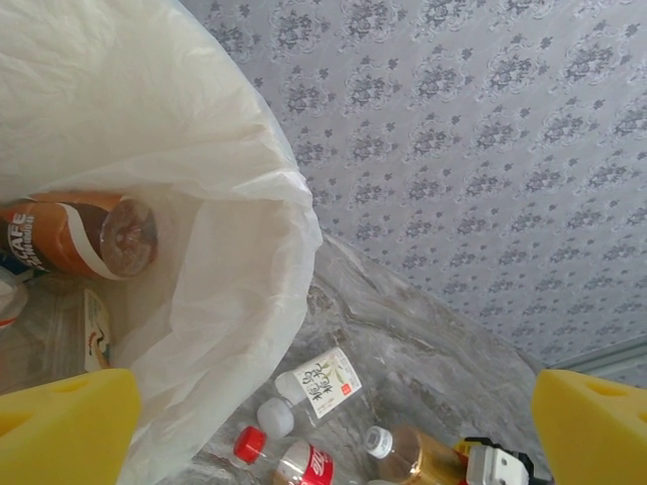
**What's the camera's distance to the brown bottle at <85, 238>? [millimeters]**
It's roughly 245 mm from the lens.

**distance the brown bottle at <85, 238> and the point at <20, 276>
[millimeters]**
It comes to 83 mm.

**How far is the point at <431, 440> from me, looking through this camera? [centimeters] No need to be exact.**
48 cm from the camera.

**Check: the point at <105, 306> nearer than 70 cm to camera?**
yes

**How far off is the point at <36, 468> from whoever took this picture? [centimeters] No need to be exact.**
Somewhere near 6 cm.

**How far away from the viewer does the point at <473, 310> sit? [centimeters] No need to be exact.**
Depth: 84 cm.

